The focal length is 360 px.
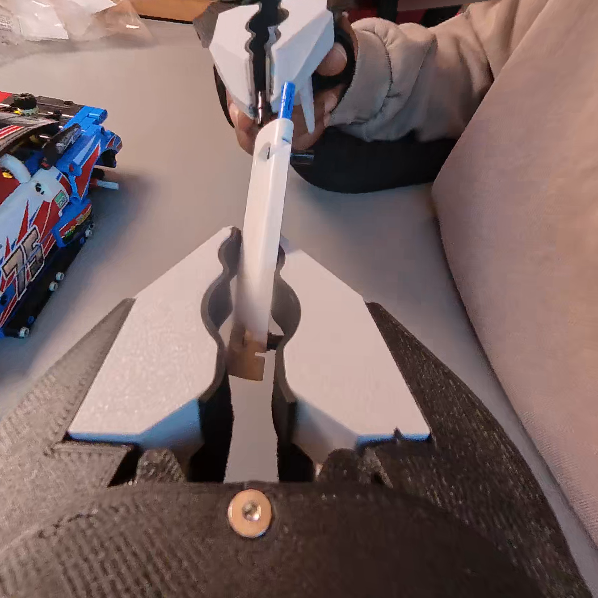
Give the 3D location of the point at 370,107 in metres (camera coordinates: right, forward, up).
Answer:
(0.058, 0.296, 0.161)

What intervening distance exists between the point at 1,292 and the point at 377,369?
0.623ft

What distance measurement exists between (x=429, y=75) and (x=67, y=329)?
337mm

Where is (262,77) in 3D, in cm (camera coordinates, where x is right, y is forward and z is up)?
(-1.6, 14.6, 9.6)

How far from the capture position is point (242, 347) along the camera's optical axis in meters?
0.114

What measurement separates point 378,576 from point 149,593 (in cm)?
2.8

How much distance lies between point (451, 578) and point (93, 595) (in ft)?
0.143

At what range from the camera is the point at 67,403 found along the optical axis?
0.216ft

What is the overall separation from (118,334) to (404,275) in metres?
0.225

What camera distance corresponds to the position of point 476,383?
0.755ft

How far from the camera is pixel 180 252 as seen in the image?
0.788 ft

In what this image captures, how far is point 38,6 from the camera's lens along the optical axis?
0.360m

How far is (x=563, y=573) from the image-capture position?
57 millimetres

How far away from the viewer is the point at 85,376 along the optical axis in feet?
0.233

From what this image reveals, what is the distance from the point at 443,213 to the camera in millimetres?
299

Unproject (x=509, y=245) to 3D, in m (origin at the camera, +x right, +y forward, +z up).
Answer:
(0.129, 0.242, 0.036)

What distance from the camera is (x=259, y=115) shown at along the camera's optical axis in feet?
0.471
